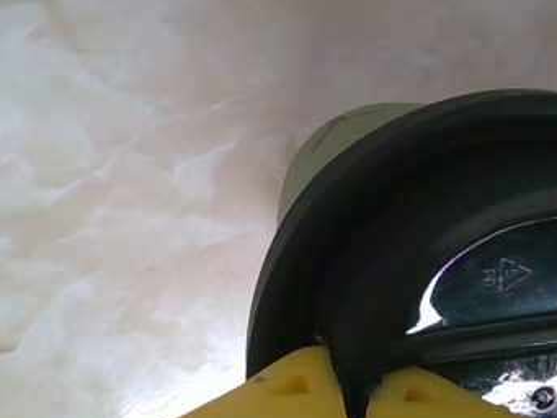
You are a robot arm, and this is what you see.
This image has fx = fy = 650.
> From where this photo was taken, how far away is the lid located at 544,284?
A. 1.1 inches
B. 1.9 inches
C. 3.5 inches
C
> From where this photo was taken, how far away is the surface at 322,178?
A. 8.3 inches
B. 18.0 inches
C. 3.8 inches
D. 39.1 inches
C
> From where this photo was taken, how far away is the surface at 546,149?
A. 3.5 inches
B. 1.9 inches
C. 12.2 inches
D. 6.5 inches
A
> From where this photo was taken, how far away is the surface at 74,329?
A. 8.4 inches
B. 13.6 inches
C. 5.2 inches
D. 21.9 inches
A
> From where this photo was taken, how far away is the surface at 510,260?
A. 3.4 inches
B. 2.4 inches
A
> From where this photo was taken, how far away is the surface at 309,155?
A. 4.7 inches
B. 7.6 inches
B
